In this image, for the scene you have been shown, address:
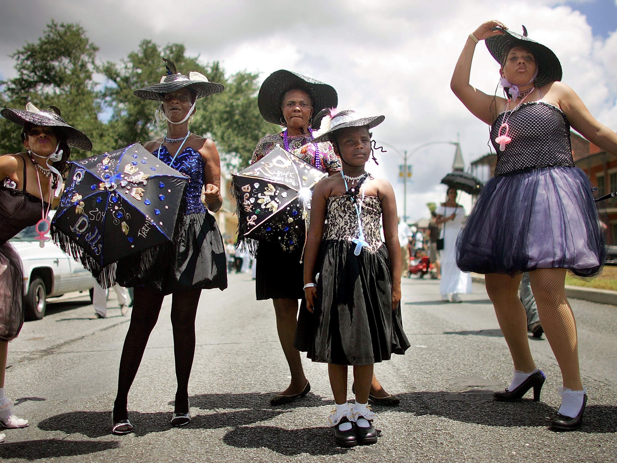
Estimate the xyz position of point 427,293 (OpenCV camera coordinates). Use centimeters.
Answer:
(279, 145, 1261)

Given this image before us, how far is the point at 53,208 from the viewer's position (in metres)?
3.49

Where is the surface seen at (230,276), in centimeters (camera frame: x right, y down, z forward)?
(-349, 199, 2395)

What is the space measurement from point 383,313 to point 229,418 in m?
1.20

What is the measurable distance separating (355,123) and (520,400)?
6.95 feet

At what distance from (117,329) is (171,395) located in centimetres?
383

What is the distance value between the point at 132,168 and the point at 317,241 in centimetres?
112

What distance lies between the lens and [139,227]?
2.92 m

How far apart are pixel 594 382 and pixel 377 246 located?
2193 mm

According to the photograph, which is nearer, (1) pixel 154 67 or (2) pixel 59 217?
(2) pixel 59 217

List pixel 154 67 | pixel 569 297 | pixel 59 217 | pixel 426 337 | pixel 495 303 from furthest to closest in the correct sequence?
pixel 154 67 → pixel 569 297 → pixel 426 337 → pixel 495 303 → pixel 59 217

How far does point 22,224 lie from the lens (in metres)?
3.27

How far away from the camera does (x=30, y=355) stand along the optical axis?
557 cm

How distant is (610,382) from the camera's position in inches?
157

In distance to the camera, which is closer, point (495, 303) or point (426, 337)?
point (495, 303)

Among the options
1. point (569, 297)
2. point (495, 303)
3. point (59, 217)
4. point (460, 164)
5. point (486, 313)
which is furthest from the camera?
point (460, 164)

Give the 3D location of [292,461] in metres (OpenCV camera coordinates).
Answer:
(-0.08, 1.11, 2.58)

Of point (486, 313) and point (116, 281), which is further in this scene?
point (486, 313)

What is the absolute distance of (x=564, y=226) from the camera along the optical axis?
10.1 feet

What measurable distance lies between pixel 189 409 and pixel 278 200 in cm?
147

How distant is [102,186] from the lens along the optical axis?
295 cm

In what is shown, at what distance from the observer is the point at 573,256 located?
9.87ft

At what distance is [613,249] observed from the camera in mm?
3453
